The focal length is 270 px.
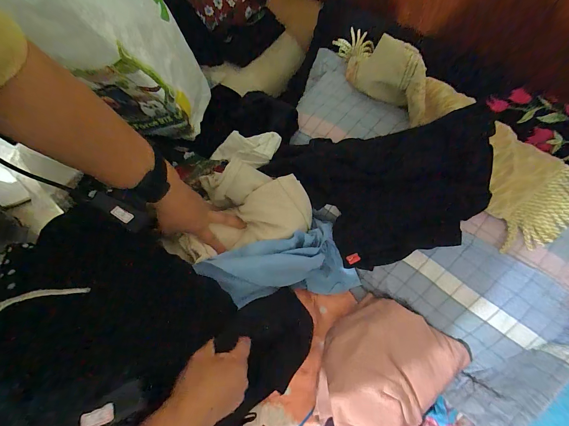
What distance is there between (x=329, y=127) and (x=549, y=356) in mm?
472

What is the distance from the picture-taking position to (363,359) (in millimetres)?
414

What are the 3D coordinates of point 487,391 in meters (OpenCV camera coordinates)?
(0.274, 0.241, 0.364)

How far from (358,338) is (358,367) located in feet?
0.136

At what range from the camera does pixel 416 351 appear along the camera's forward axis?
1.326 ft

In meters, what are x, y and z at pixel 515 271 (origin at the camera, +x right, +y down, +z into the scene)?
(0.333, 0.084, 0.389)

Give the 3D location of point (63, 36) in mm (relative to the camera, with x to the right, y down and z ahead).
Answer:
(-247, -197, 302)

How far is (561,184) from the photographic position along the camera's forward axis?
41.0 cm

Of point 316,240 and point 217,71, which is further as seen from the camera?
point 217,71

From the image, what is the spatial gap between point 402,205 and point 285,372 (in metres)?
0.336

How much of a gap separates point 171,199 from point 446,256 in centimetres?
41.0

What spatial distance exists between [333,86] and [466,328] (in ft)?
1.606

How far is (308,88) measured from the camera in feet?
1.985

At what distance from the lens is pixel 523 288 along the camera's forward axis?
0.387 meters

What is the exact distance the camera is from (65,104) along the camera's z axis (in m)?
0.245

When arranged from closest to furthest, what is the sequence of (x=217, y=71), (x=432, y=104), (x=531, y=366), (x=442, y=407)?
(x=531, y=366) < (x=442, y=407) < (x=432, y=104) < (x=217, y=71)

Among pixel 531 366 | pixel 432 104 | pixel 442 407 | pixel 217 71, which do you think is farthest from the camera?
pixel 217 71

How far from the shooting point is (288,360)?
0.460 m

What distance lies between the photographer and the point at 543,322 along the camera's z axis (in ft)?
1.245

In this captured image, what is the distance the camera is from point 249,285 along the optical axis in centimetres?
43.0

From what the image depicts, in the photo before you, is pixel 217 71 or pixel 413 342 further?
pixel 217 71

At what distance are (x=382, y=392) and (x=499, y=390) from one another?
0.489 ft
